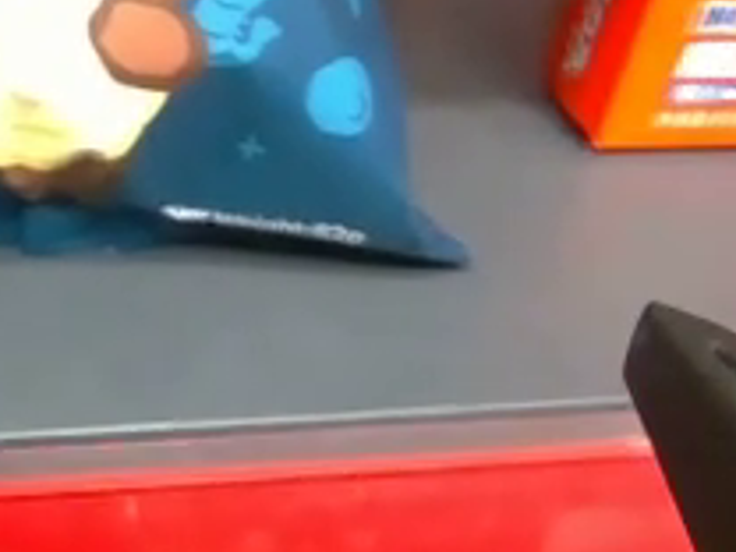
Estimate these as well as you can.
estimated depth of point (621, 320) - 279 mm
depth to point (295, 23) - 240 mm
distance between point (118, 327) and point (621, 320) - 113 mm
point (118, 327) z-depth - 248 mm
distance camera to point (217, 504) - 231 mm
